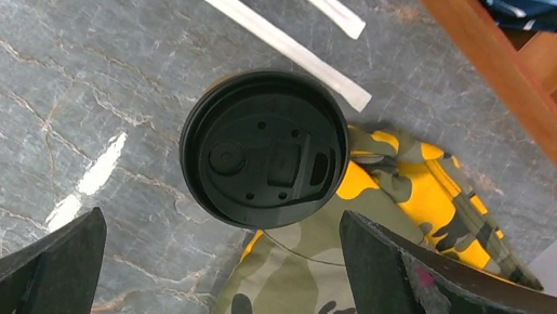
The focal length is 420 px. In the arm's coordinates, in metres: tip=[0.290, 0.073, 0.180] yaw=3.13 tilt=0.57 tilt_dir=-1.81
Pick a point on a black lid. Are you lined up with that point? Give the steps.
Black lid: at (264, 145)
Going straight down, the gripper lands at: (203, 163)
Offset right in the image ≈ 0.030 m
Offset up in the image ≈ 0.008 m
Image right, in the arm's axes = (cos(yaw), sin(yaw)) = (cos(3.13), sin(3.13)) = (-1.000, 0.012)
Image up, in the arm's axes = (-sin(yaw), cos(yaw)) = (-0.012, -1.000)
Move = offset right × image right + offset up × image up = 0.030 × (-1.000, 0.012) + 0.008 × (-0.012, -1.000) = (-0.030, -0.008) m
Goal = tip + move = (0.290, 0.073) + (-0.030, -0.008) = (0.260, 0.065) m
Distance to move = √((-0.030)² + (-0.008)²) = 0.031 m
Lined up (within 0.02 m)? 0.031 ≥ 0.02, so no
